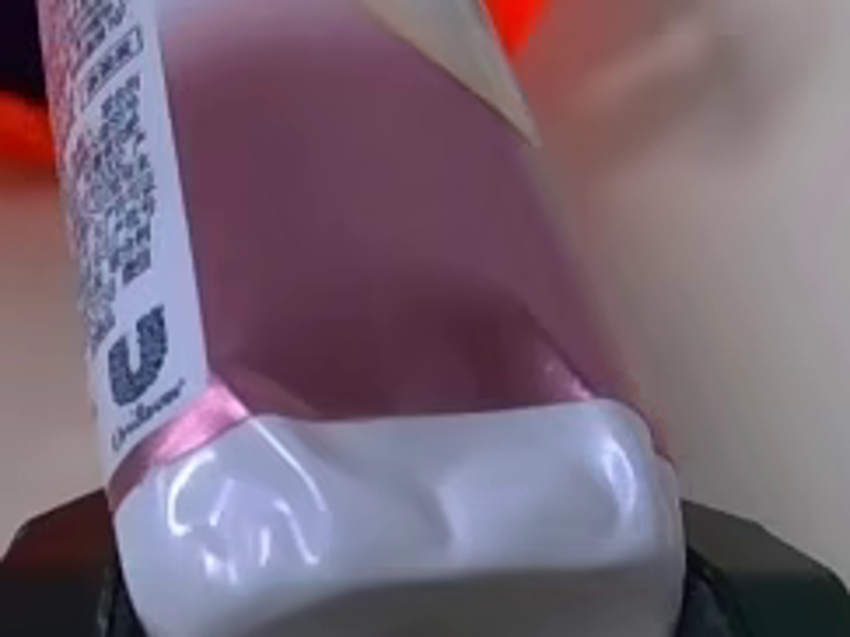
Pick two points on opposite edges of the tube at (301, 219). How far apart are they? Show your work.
Real size ≈ 3.2 cm
Edges: (80, 273), (539, 162)
Size in the image = √((539 − 80)² + (273 − 162)²) = 472 px
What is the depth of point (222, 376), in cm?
7.6
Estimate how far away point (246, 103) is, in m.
0.089
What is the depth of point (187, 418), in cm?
7.5
